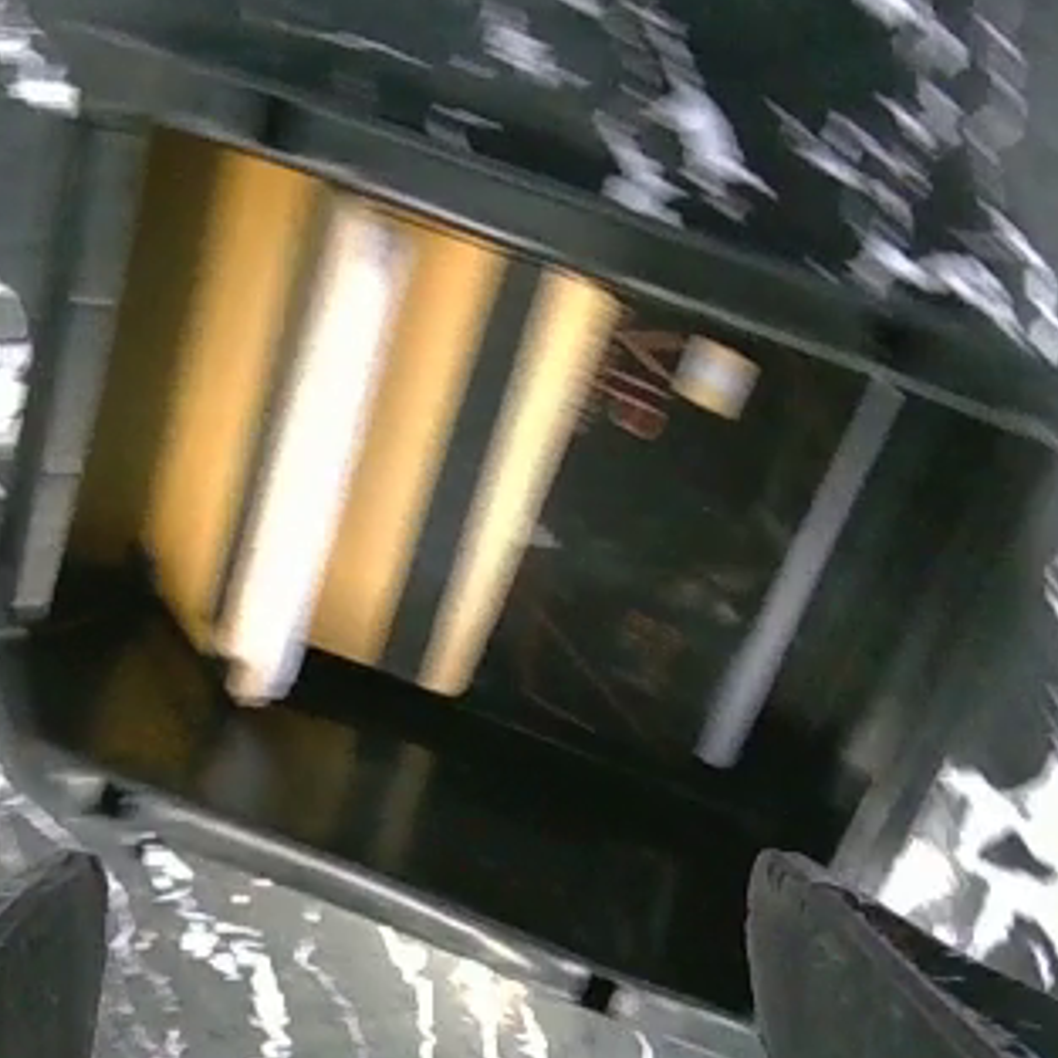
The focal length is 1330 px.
From end to end, how long is the black open-topped tray?
Answer:
19 cm
Planning a pinch grasp: is the black open-topped tray narrower than the 20 cm finger gap?
Answer:
Yep
Compute the depth of the black open-topped tray in camera coordinates.
Answer:
27 cm
